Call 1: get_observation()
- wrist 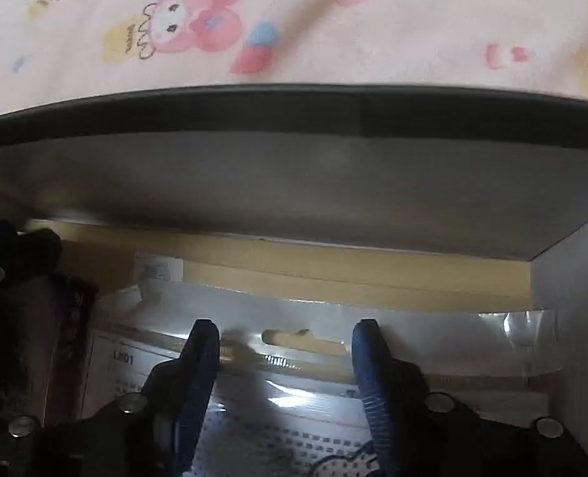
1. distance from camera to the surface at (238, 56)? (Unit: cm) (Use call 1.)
18.4
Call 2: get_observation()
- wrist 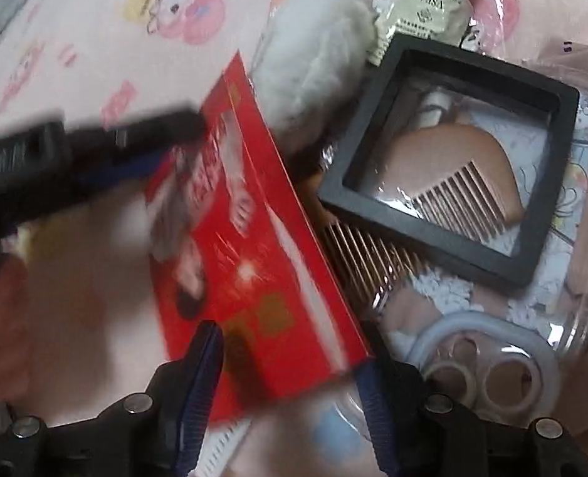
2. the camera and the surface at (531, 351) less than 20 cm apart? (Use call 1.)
Yes.
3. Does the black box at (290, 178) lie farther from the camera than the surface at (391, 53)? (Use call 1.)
No.
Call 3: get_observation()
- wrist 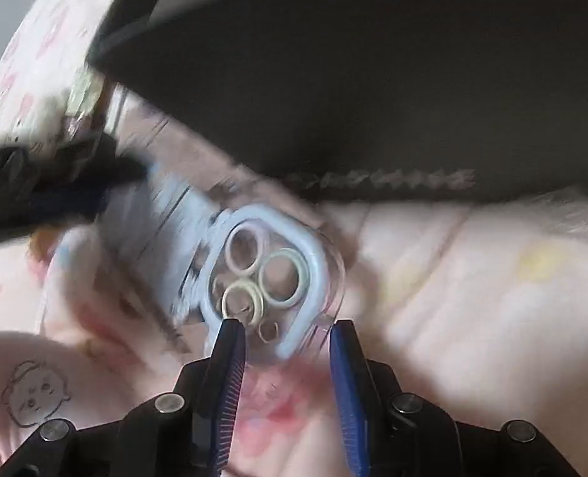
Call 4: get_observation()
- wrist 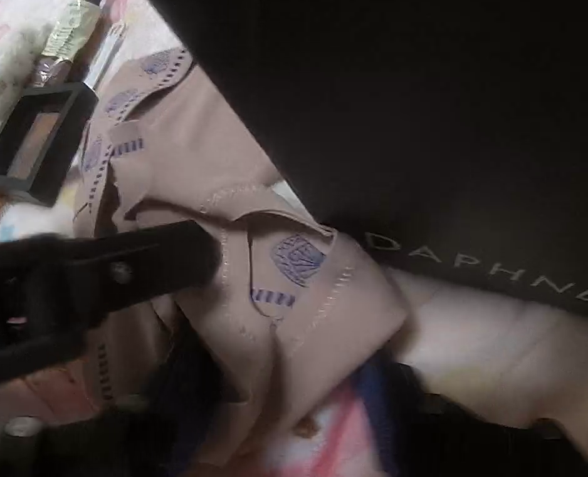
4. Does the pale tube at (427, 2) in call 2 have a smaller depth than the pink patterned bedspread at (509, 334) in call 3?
No.
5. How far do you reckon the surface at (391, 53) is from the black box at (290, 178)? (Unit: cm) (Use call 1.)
11.2
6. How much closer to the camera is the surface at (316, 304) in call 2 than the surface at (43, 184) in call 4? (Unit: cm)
5.0
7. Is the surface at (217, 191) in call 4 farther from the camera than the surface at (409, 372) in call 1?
Yes.
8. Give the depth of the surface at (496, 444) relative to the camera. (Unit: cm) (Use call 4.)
6.8
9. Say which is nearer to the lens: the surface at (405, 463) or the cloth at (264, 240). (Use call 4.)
surface at (405, 463)
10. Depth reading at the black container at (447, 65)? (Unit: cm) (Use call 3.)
7.1
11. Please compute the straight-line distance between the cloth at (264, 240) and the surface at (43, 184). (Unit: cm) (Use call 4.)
12.2
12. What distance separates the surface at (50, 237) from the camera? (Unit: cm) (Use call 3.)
25.6
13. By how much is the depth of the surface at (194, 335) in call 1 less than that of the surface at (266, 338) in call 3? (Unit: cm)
2.8
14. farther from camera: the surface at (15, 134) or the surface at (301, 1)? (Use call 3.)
surface at (15, 134)
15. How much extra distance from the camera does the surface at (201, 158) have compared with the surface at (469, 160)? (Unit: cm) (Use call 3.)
6.9
